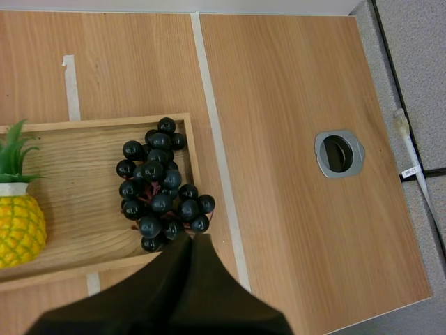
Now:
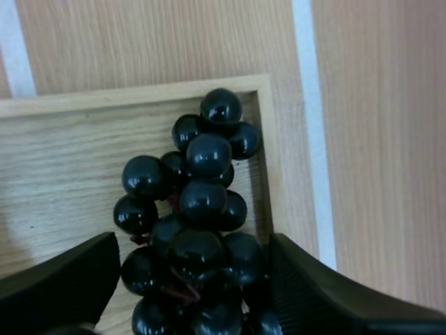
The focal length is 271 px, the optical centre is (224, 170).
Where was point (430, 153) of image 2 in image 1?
[283, 155]
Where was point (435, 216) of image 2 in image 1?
[291, 189]
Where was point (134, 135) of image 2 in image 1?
[127, 140]
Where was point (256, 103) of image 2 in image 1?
[184, 126]
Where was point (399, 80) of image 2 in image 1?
[260, 119]
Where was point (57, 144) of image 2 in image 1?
[90, 143]
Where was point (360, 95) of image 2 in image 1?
[240, 126]
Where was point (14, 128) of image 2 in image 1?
[71, 136]
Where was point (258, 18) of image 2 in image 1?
[187, 91]
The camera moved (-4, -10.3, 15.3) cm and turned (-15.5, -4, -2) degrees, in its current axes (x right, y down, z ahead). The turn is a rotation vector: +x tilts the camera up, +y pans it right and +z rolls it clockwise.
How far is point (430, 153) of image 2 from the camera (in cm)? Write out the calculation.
Match in image 1: (283, 155)
Lens distortion: small
With the camera's turn undone = (283, 155) rotated by (15.5, 4, 2) degrees = (309, 80)
Parallax in x = 309 - 430 = -121 px
Pixels from centre = 309 - 224 = 85 px
Depth = (focal length × move right - pixels from centre × move ahead) / parallax = (271 × (-4) - 85 × 15.3) / (-121) = (-1084 - 1300.5) / (-121) = -2384.5 / (-121) = 19.7 cm
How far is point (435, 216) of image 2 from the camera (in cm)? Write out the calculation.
Match in image 1: (291, 189)
Lens distortion: small
With the camera's turn undone = (291, 189) rotated by (15.5, 4, 2) degrees = (313, 117)
Parallax in x = 313 - 435 = -122 px
Pixels from centre = 313 - 224 = 89 px
Depth = (focal length × move right - pixels from centre × move ahead) / parallax = (271 × (-4) - 89 × 15.3) / (-122) = (-1084 - 1361.7) / (-122) = -2445.7 / (-122) = 20.0 cm
